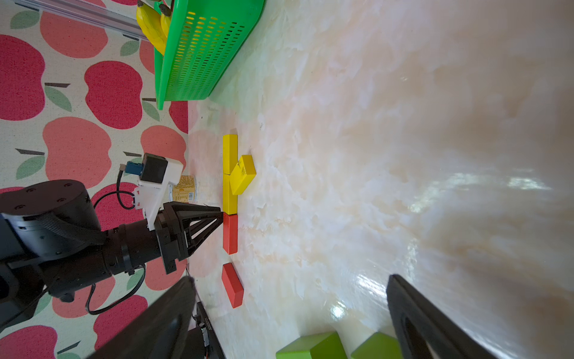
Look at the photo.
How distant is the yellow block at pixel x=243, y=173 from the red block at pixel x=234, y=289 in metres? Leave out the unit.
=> 0.176
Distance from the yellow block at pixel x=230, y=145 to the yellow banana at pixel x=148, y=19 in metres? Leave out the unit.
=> 0.198
